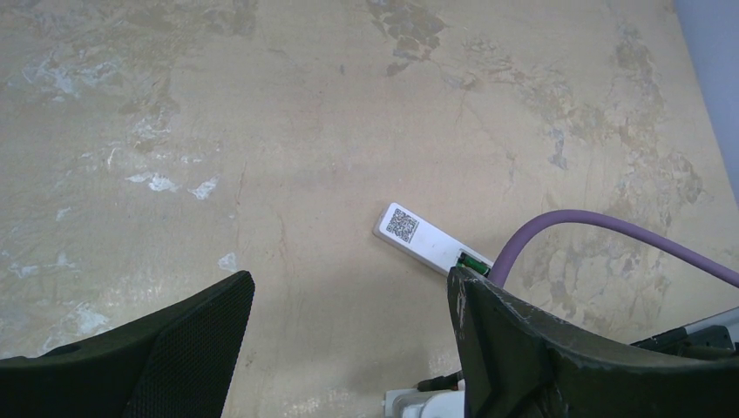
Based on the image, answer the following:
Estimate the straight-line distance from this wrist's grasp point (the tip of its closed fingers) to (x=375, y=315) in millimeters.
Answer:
233

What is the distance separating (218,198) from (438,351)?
10.38 inches

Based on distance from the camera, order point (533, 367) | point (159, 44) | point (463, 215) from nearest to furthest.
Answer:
1. point (533, 367)
2. point (159, 44)
3. point (463, 215)

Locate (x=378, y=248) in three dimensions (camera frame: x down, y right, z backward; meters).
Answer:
(0.037, 0.003, -0.382)

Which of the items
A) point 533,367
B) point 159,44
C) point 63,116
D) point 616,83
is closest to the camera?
point 533,367

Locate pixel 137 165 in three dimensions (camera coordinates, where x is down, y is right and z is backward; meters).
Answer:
(-0.041, -0.207, -0.323)

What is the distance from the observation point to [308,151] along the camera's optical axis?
37.7cm

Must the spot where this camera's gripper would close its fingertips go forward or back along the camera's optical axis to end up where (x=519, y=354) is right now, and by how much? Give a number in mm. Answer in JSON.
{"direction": "back", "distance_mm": 65}

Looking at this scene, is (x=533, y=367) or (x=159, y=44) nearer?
(x=533, y=367)

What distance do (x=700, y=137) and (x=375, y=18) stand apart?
56.2 centimetres

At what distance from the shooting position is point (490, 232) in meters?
0.430

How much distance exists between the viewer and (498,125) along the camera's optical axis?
0.464 meters

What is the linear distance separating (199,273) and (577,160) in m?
0.474

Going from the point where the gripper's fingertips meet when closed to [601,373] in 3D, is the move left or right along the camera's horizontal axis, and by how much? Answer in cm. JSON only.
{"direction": "right", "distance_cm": 4.2}

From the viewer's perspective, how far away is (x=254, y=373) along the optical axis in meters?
0.323

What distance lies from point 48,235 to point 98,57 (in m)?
0.160

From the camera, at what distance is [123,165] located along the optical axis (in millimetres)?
319

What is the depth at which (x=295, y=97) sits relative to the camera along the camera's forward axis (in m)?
0.383

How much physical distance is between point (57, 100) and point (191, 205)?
5.45 inches

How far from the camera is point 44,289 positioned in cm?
28.6

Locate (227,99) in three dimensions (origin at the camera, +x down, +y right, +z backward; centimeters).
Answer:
(-10.9, -14.3, -35.9)

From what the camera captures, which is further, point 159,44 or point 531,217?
point 531,217

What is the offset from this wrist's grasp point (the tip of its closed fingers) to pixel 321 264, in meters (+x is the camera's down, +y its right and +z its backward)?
(0.026, -0.044, -0.211)

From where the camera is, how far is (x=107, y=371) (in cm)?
6.2

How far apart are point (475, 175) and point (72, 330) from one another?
0.406 metres

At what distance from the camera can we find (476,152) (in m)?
0.445
